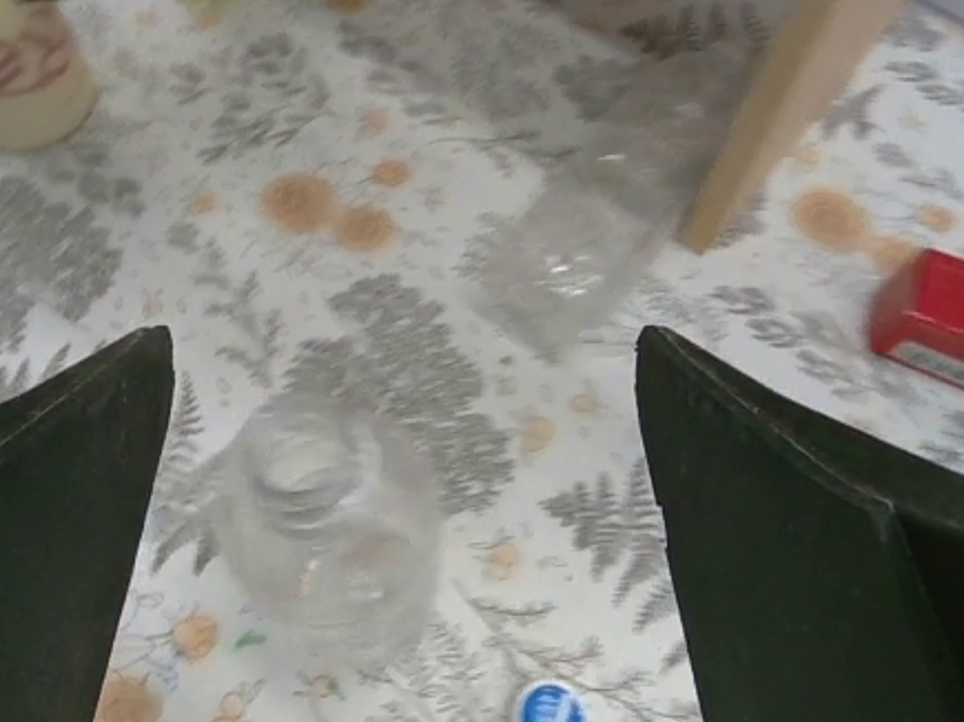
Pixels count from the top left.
<question>For a two-finger grasp, how wide is the bottle at pixel column 324, row 510? [cm]</question>
<answer>11.6</answer>
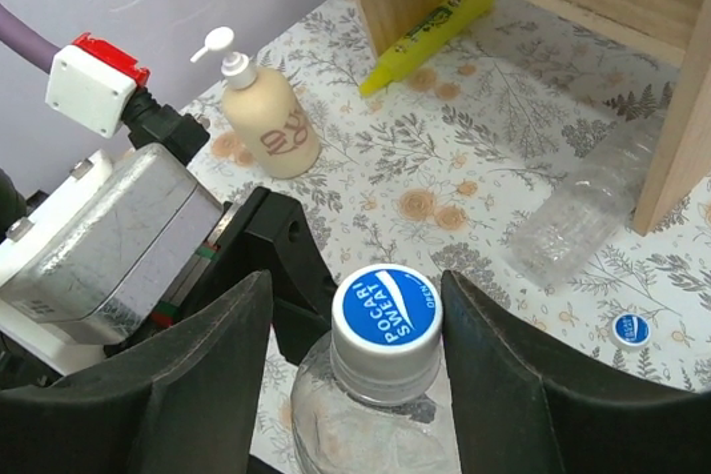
<question>For a two-finger grasp, how wide is the cap at pixel column 388, row 306? [cm]</question>
<answer>2.7</answer>
